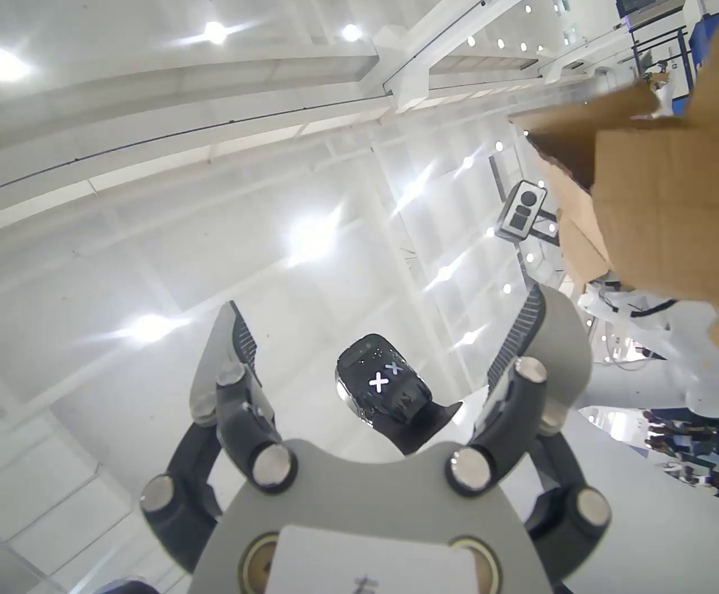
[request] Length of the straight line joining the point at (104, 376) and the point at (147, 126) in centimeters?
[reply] 317 centimetres
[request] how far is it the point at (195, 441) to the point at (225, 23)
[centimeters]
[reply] 446 centimetres
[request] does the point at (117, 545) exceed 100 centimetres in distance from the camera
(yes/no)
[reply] yes
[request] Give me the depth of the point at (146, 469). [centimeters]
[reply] 345 centimetres
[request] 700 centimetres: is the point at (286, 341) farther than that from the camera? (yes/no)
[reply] no
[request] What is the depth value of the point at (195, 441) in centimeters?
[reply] 8 centimetres
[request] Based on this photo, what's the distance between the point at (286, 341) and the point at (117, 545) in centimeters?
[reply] 386 centimetres
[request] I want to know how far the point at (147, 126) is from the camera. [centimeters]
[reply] 288 centimetres
